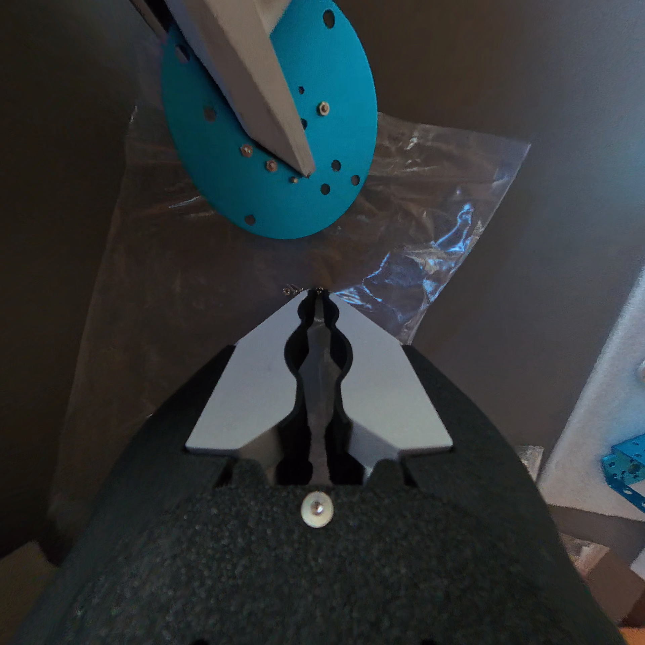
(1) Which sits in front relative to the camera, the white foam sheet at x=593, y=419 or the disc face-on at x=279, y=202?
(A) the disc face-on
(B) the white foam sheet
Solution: A
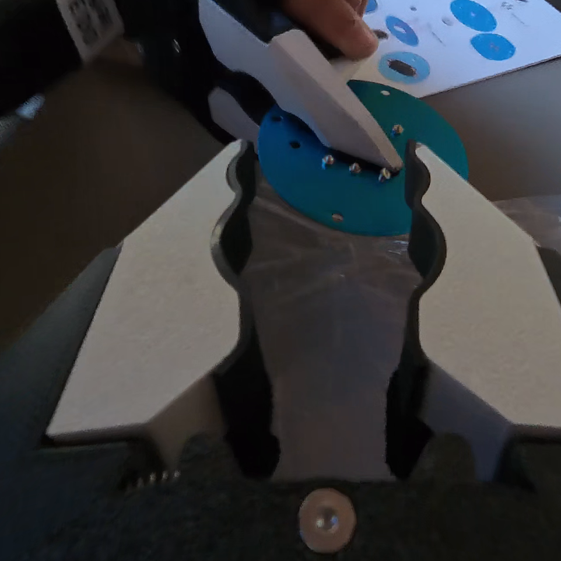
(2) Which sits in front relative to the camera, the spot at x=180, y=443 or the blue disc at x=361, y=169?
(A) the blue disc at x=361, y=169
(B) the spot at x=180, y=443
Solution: B
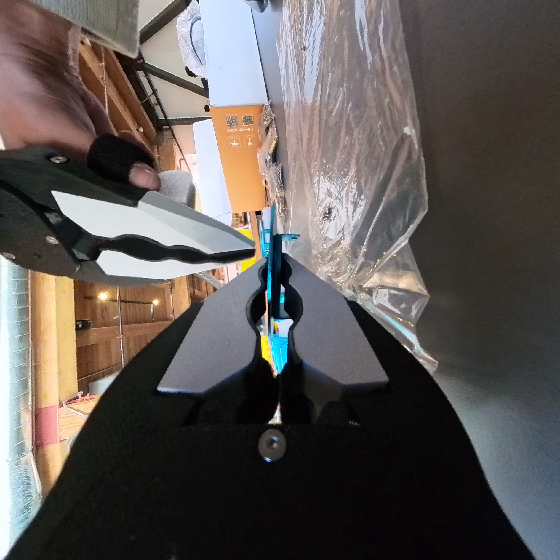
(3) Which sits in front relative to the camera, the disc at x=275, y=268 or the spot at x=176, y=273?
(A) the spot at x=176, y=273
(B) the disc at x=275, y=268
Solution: B
